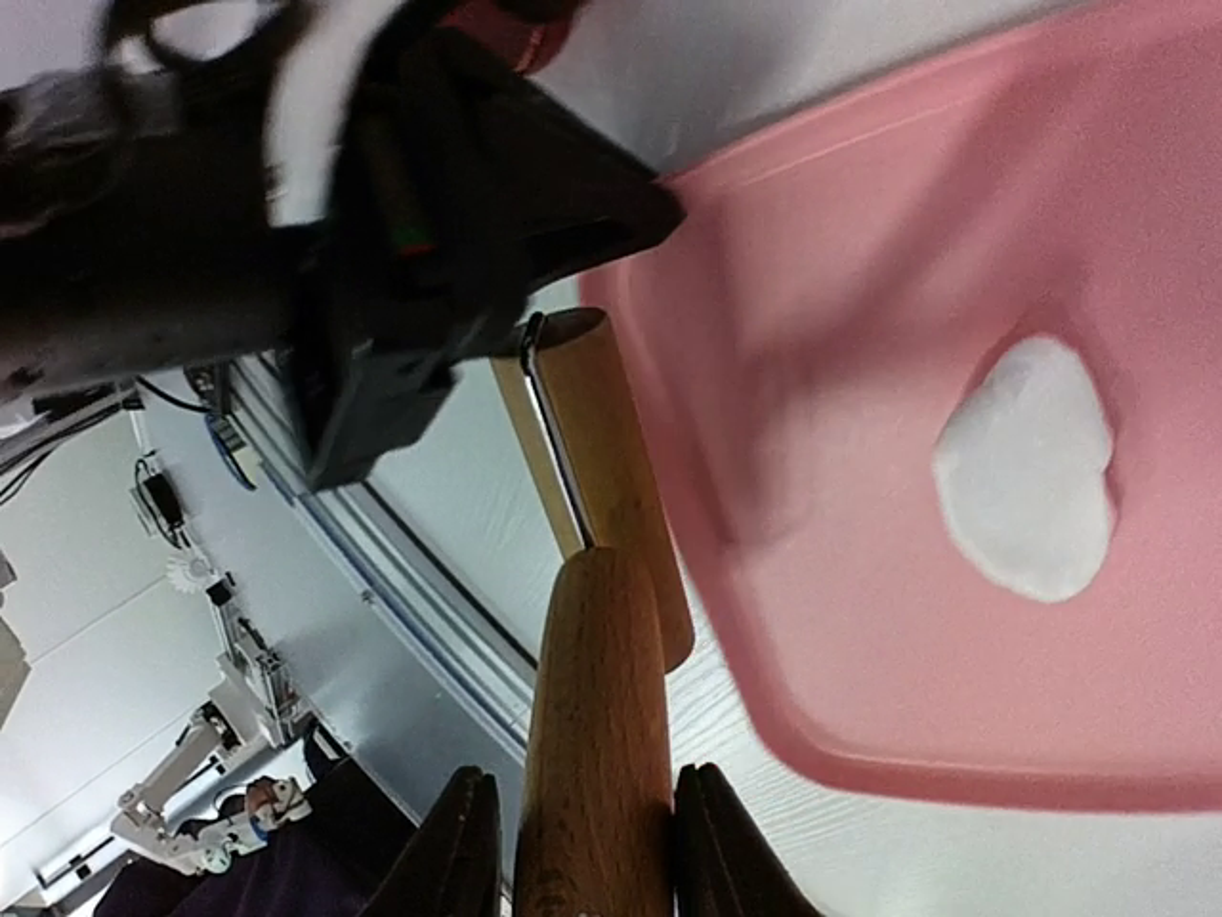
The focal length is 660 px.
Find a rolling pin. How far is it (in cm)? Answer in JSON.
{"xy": [569, 348], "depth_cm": 14.6}
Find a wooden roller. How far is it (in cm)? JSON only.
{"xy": [596, 807], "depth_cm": 8.2}
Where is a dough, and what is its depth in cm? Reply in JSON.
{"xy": [1024, 447], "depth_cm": 14.0}
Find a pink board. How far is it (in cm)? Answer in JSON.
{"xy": [1020, 186], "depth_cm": 11.5}
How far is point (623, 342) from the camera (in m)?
0.204
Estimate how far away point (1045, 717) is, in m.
0.163
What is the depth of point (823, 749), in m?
0.233
